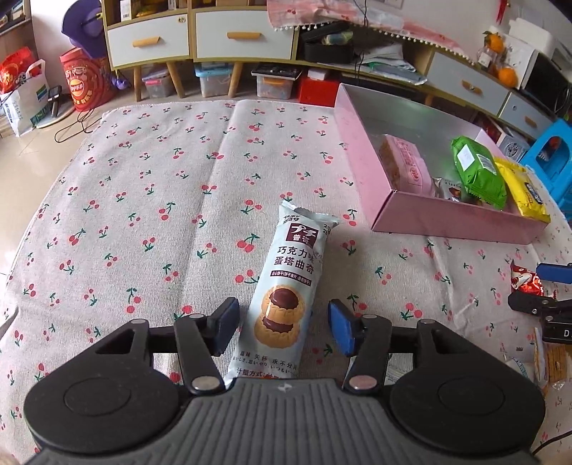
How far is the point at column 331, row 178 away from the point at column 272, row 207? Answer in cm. 6.7cm
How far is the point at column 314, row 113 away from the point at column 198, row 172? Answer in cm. 17.1cm
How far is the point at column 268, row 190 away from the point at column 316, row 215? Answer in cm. 6.3cm
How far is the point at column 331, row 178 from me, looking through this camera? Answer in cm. 23.7cm
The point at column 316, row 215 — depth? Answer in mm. 174mm
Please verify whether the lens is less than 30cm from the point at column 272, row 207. yes
